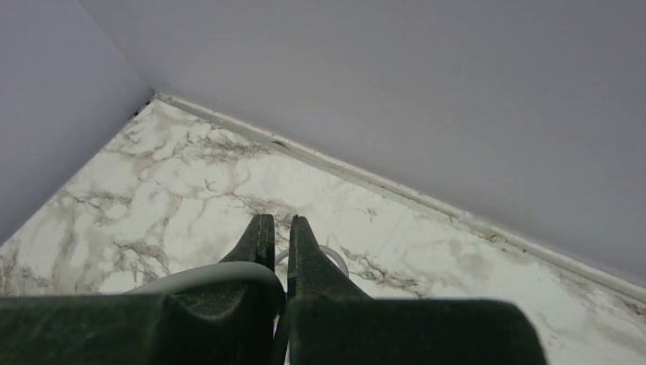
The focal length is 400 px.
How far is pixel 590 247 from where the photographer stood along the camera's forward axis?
12.83 inches

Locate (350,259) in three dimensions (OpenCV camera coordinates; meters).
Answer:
(0.026, 0.076, 0.402)

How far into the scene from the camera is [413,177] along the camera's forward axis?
412 millimetres

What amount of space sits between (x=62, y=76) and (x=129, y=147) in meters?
0.166

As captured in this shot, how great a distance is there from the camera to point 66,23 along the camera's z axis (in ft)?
1.994

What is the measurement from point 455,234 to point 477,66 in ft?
0.604

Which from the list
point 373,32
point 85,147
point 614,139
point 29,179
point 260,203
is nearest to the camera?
point 614,139

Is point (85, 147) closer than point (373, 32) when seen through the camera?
No

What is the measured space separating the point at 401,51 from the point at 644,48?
0.429 ft

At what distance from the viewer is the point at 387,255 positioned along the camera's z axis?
1.286ft

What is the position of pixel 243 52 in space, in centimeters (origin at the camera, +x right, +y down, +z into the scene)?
(-8.5, -13.8, 41.8)

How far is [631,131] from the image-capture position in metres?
0.223

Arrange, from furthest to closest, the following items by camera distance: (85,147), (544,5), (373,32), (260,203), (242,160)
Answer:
(85,147) > (242,160) > (260,203) > (373,32) > (544,5)

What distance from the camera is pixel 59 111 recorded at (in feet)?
2.103

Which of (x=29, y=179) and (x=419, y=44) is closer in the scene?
(x=419, y=44)

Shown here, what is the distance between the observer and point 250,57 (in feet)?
1.366

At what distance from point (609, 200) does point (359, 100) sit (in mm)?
197

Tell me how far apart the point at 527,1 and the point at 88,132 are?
0.717 meters

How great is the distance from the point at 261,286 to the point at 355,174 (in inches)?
15.10

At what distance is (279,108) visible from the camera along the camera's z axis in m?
0.479

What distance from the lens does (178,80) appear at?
2.042 ft

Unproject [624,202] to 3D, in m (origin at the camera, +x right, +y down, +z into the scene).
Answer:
(0.193, 0.013, 0.267)
